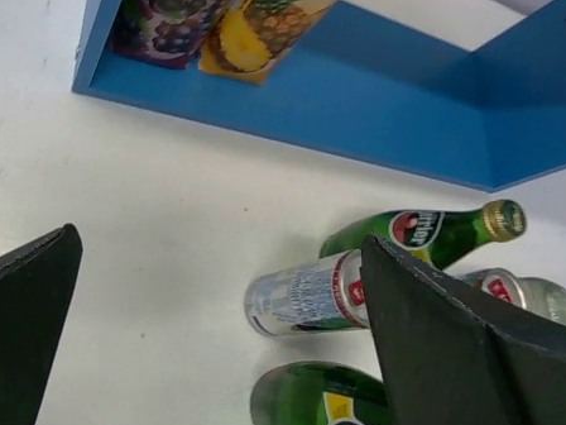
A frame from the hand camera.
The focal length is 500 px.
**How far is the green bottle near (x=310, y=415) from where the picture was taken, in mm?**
I'd say 333 millimeters.

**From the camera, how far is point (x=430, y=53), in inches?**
I'd estimate 25.0 inches.

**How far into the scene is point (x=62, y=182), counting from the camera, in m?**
Maybe 0.372 meters.

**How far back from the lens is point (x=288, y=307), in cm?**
Around 36.8 centimeters.

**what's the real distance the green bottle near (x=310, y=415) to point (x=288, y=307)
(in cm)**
7.3 centimeters

